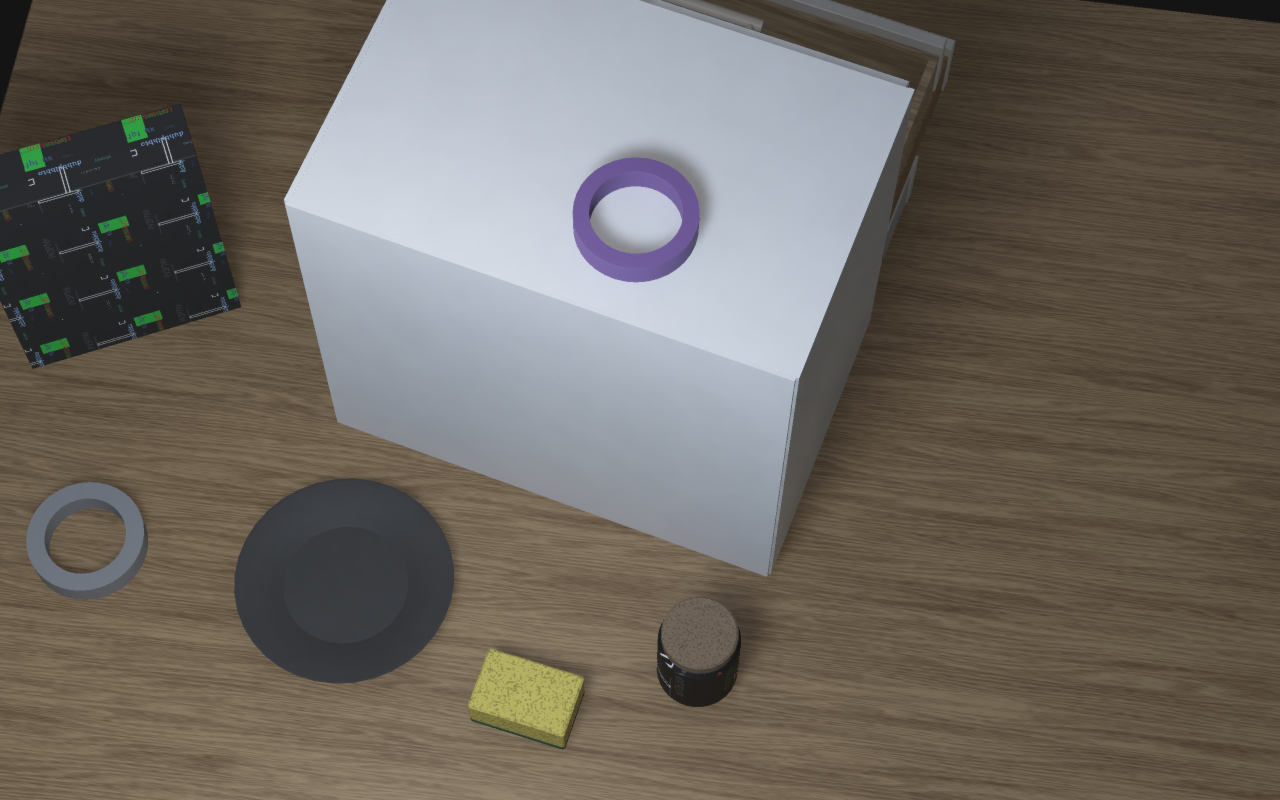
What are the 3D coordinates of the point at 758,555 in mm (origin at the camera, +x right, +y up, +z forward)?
(110, -144, 2348)

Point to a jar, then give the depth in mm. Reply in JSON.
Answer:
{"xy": [698, 652], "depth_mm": 2244}

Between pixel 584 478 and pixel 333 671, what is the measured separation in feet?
0.953

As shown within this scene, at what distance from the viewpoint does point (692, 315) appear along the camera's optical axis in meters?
2.029

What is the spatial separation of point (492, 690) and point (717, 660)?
0.211 metres

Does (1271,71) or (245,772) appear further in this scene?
(1271,71)

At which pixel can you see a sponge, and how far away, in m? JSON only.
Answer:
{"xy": [526, 698], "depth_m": 2.290}

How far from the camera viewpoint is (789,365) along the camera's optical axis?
2.011m

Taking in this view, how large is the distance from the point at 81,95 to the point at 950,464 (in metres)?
0.966

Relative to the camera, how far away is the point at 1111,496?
2424 mm

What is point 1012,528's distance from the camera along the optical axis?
2.409 meters

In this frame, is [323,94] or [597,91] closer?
[597,91]

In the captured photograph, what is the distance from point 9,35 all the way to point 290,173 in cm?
112.3

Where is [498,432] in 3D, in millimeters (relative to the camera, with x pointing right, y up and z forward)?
(-130, -30, 2323)

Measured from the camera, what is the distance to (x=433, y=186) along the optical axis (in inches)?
81.84

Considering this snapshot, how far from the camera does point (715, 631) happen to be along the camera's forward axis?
225.3 cm

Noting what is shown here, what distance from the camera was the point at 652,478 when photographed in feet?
7.489

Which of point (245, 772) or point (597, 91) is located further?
point (245, 772)

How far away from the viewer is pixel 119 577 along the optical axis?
2356 millimetres
